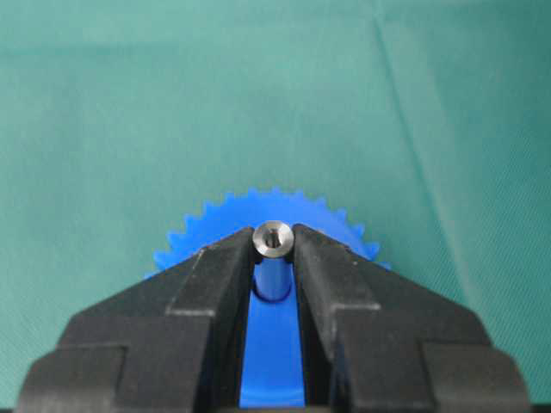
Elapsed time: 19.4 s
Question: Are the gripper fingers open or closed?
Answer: Nearly closed

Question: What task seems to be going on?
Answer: The gripper seems to be placing or removing a small metal-tipped peg at the blue toothed part.

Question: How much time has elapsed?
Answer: The elapsed time is 19.4 s.

Question: Give me the range from the camera to the surface at (526, 258).
Answer: 225 millimetres

Question: Is the shaft at (272, 240) farther from the camera than the surface at (351, 189)?
Answer: no

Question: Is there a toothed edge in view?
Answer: Yes, there is.

